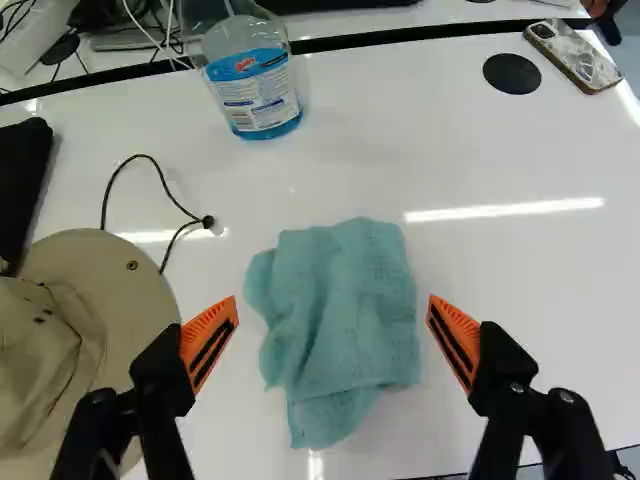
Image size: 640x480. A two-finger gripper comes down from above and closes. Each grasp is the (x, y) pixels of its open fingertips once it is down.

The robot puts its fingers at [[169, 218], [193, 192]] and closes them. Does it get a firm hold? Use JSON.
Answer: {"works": true}

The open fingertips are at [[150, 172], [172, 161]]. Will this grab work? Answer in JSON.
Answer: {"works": false, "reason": "off_balance"}

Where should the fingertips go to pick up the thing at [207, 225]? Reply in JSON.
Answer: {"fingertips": [[165, 199], [182, 184]]}

